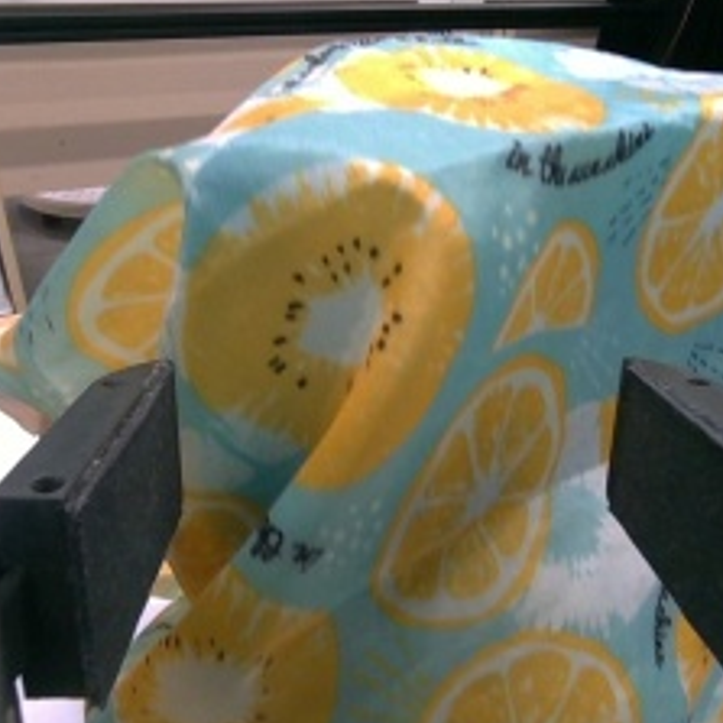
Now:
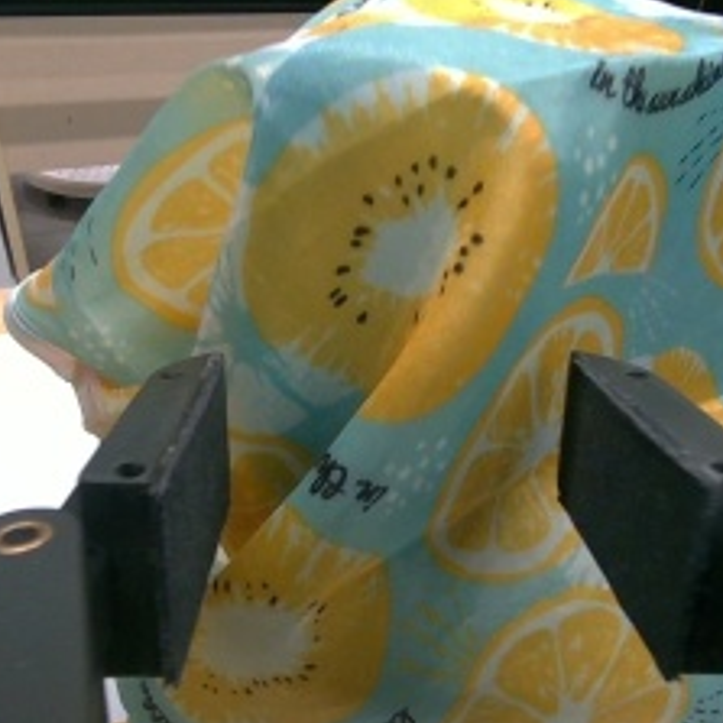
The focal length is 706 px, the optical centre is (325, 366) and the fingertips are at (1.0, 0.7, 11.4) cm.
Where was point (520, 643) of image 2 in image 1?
[470, 687]
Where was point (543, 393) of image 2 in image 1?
[482, 448]
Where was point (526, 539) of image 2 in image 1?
[475, 585]
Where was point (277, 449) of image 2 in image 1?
[228, 504]
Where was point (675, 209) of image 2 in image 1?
[610, 264]
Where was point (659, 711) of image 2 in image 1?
out of view
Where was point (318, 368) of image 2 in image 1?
[262, 430]
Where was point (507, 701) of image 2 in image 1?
out of view
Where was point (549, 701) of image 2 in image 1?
out of view
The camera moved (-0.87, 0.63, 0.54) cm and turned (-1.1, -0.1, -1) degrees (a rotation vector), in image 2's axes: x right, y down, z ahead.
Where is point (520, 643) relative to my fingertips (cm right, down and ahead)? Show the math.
In image 1: (470, 687)
Lens distortion: small
Corrected for the turn = (470, 687) rotated by (1.1, 0.1, 1) degrees = (465, 673)
Disparity in x = 465 − 520 = -55 px
Pixels from centre = 465 − 325 = 140 px
Depth = (focal length × move right − pixels from centre × move ahead) / disparity = (706 × (-0.87) − 140 × 0.54) / (-55) = (-614.22 − 75.6) / (-55) = -689.82 / (-55) = 12.5 cm
Right of the camera = (x − centre x) × depth / focal length = (520 − 325) × 12.5 / 706 = 3.5 cm
Down from the camera = (y − centre y) × depth / focal length = (643 − 366) × 12.5 / 706 = 4.9 cm
Offset = (right, down, depth) − fingertips = (3.5, 4.9, 12.5) − (1.0, 0.7, 11.4) = (2.5, 4.2, 1.1) cm
Between the fingers? no
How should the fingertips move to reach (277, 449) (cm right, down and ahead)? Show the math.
In image 1: (228, 504)
Lens distortion: small
Corrected for the turn = (228, 504) rotated by (1.1, 0.1, 1) degrees = (227, 488)
Disparity in x = 227 − 277 = -50 px
Pixels from centre = 227 − 325 = -98 px
Depth = (focal length × move right − pixels from centre × move ahead) / disparity = (706 × (-0.87) − (-98) × 0.54) / (-50) = (-614.22 − (-52.92)) / (-50) = -561.3 / (-50) = 11.2 cm
Right of the camera = (x − centre x) × depth / focal length = (277 − 325) × 11.2 / 706 = -0.8 cm
Down from the camera = (y − centre y) × depth / focal length = (449 − 366) × 11.2 / 706 = 1.3 cm
Offset = (right, down, depth) − fingertips = (-0.8, 1.3, 11.2) − (1.0, 0.7, 11.4) = (-1.8, 0.6, -0.2) cm
Between the fingers? yes
